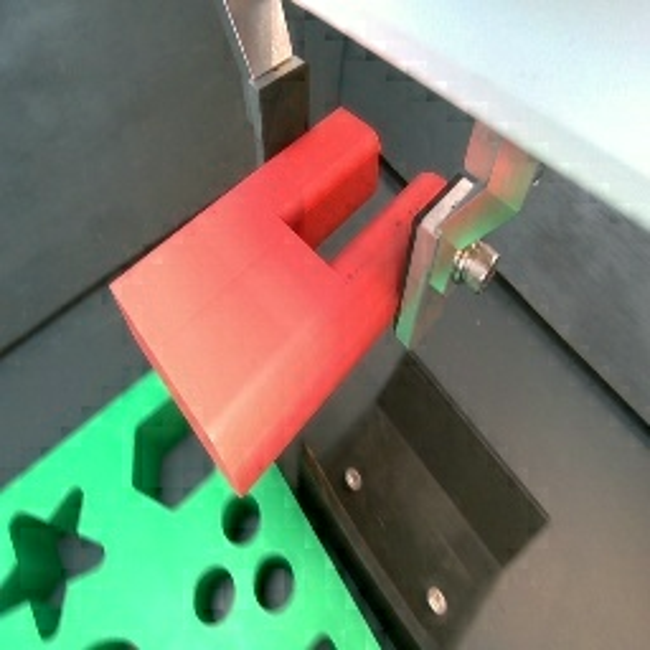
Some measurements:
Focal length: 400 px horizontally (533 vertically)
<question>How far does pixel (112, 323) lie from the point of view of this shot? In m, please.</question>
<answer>0.326 meters.</answer>
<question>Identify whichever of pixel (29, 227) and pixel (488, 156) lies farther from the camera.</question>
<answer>Pixel (29, 227).</answer>
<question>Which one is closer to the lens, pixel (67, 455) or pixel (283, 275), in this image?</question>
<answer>Pixel (283, 275).</answer>
